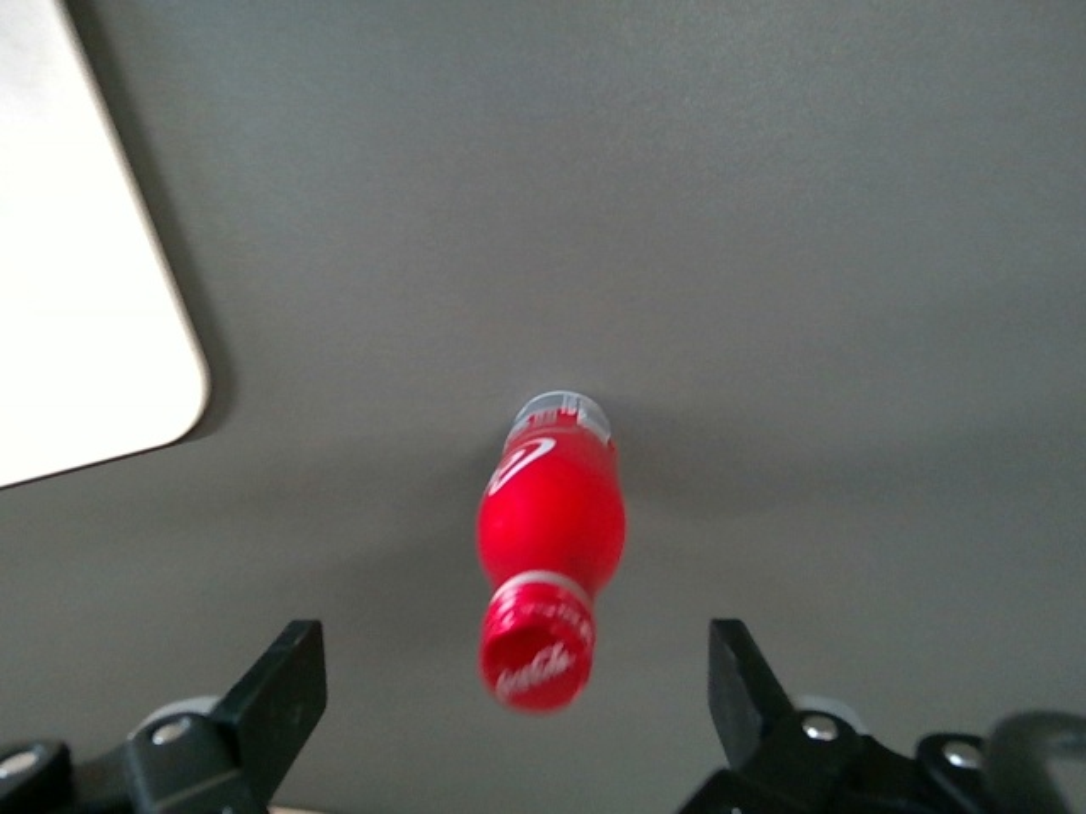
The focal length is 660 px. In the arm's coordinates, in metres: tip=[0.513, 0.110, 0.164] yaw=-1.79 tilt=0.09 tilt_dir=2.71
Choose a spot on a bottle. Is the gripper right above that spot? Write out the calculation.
Bottle: pixel (552, 516)
Where the gripper would land: (509, 632)
Gap right in the image ~ 0.010 m
Gap up in the image ~ 0.012 m
Image right, in the arm's axes = (cos(yaw), sin(yaw)) = (cos(-1.79), sin(-1.79)) = (-0.217, -0.976)
Image up, in the arm's axes = (-sin(yaw), cos(yaw)) = (0.976, -0.217)
Move = gap right * image right + gap up * image up = 0.010 * (-0.217, -0.976) + 0.012 * (0.976, -0.217) = (0.010, -0.012) m
Goal = tip + move = (0.513, 0.110) + (0.010, -0.012) = (0.523, 0.098) m
Distance to move = sqrt(0.010**2 + (-0.012)**2) = 0.016 m
Lined up (within 0.02 m)? 0.016 < 0.02, so yes
